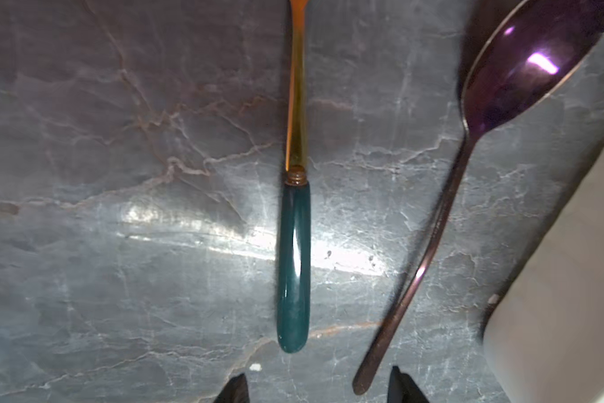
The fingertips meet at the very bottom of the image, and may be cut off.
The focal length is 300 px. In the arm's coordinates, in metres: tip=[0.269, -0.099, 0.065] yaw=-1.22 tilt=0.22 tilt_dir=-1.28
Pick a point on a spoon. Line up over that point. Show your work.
Spoon: at (532, 53)
Where the gripper would land: (298, 291)
Error right in the image ≈ 0.081 m
Error up in the image ≈ 0.088 m
Image right, in the arm's axes = (cos(yaw), sin(yaw)) = (cos(-1.22), sin(-1.22)) = (0.344, -0.939)
Image up, in the arm's axes = (-sin(yaw), cos(yaw)) = (0.939, 0.344)
Move = error right * image right + error up * image up = 0.081 * (0.344, -0.939) + 0.088 * (0.939, 0.344) = (0.110, -0.046) m
Target = tip + move = (0.269, -0.099) + (0.110, -0.046) = (0.379, -0.145) m
Distance to move = sqrt(0.110^2 + (-0.046)^2) = 0.119 m
Lined up before moving (within 0.02 m)? 0.119 >= 0.02, so no
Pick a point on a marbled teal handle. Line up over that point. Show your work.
Marbled teal handle: at (294, 224)
Where the gripper would land: (298, 291)
Error right in the image ≈ 0.000 m
Error up in the image ≈ 0.032 m
Image right, in the arm's axes = (cos(yaw), sin(yaw)) = (cos(-1.22), sin(-1.22)) = (0.344, -0.939)
Image up, in the arm's axes = (-sin(yaw), cos(yaw)) = (0.939, 0.344)
Move = error right * image right + error up * image up = 0.000 * (0.344, -0.939) + 0.032 * (0.939, 0.344) = (0.030, 0.011) m
Target = tip + move = (0.269, -0.099) + (0.030, 0.011) = (0.299, -0.088) m
Distance to move = sqrt(0.030^2 + 0.011^2) = 0.032 m
Lined up before moving (within 0.02 m)? 0.032 >= 0.02, so no
